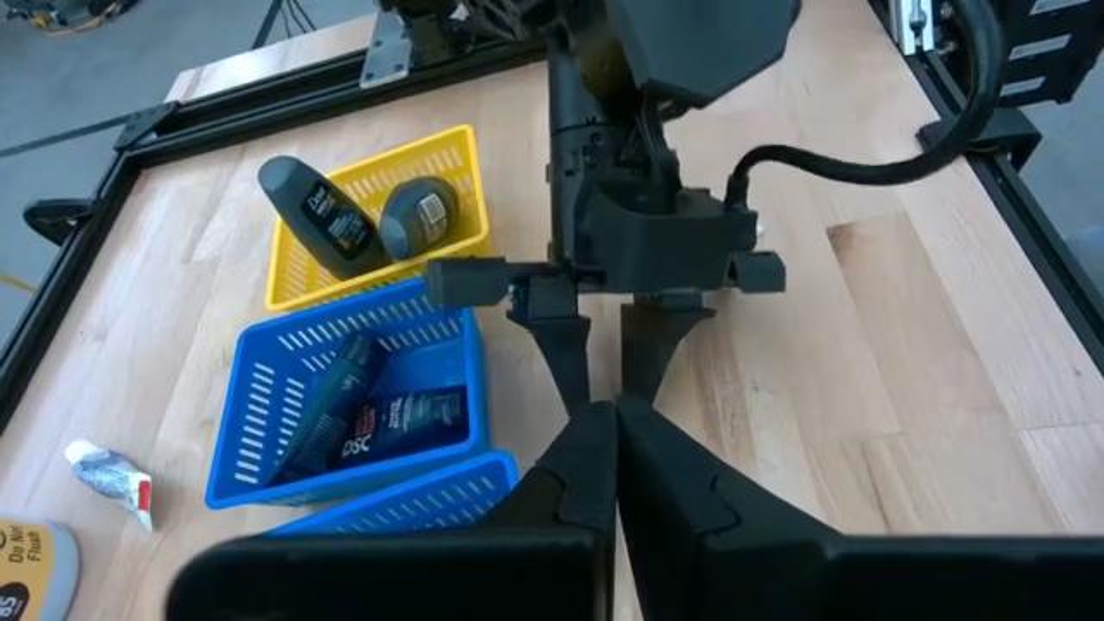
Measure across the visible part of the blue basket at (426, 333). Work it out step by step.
Actual size ≈ 15.0 cm
Opposite edges: (219, 432), (482, 360)
Size in the image = √((482 − 219)² + (432 − 360)²) = 273 px
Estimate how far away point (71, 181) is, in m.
2.426
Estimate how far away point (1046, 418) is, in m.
0.255
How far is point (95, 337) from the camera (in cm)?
47.2
